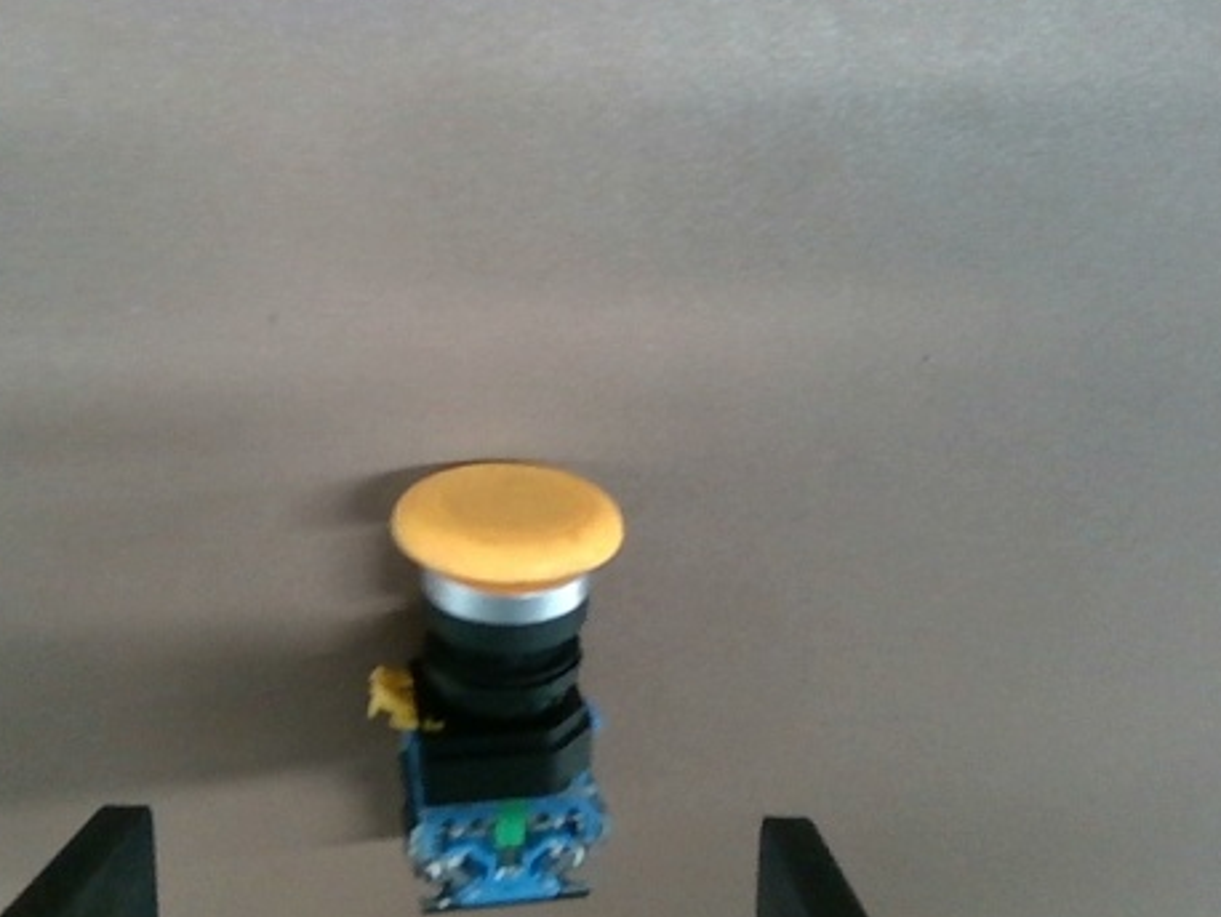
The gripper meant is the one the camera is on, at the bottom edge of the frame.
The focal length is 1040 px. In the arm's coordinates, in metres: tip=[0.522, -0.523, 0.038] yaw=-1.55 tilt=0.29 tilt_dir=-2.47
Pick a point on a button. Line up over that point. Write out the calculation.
Button: pixel (502, 675)
Spot straight below the gripper: (445, 807)
Gap right in the picture ≈ 0.012 m
Gap up in the picture ≈ 0.025 m
Picture right, in the arm's axes = (cos(yaw), sin(yaw)) = (cos(-1.55), sin(-1.55)) = (0.021, -1.000)
Picture up, in the arm's axes = (-sin(yaw), cos(yaw)) = (1.000, 0.021)
Move = gap right × picture right + gap up × picture up = 0.012 × (0.021, -1.000) + 0.025 × (1.000, 0.021) = (0.025, -0.011) m
Target = tip + move = (0.522, -0.523) + (0.025, -0.011) = (0.547, -0.534) m
Length of the move = √(0.025² + (-0.011)²) = 0.027 m
Lined up to begin with (within 0.02 m)? 0.027 ≥ 0.02, so no
